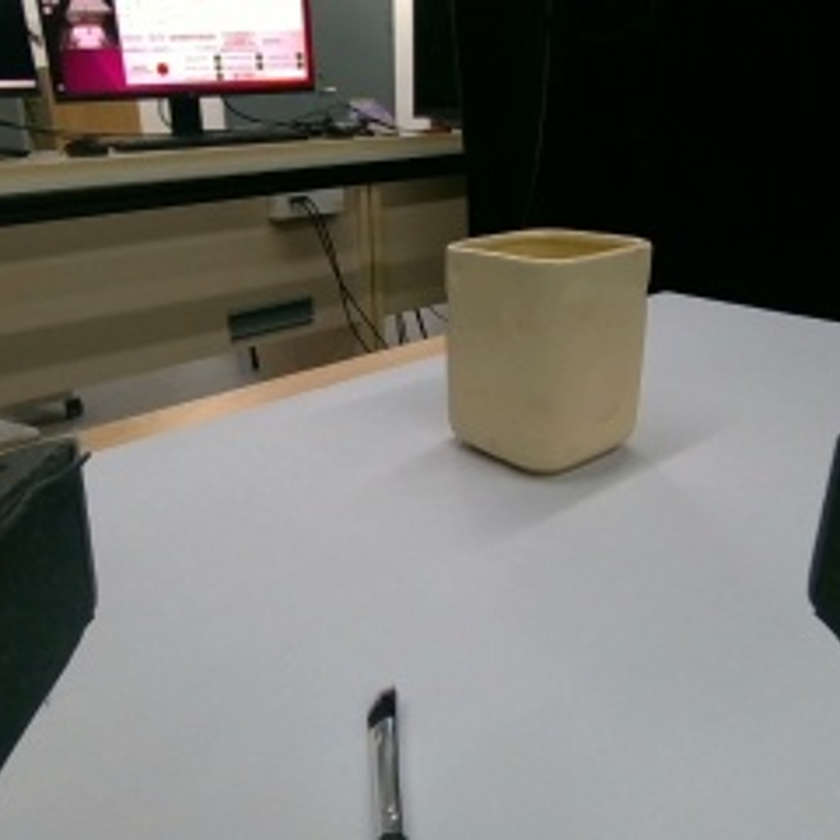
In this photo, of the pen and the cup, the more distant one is the cup.
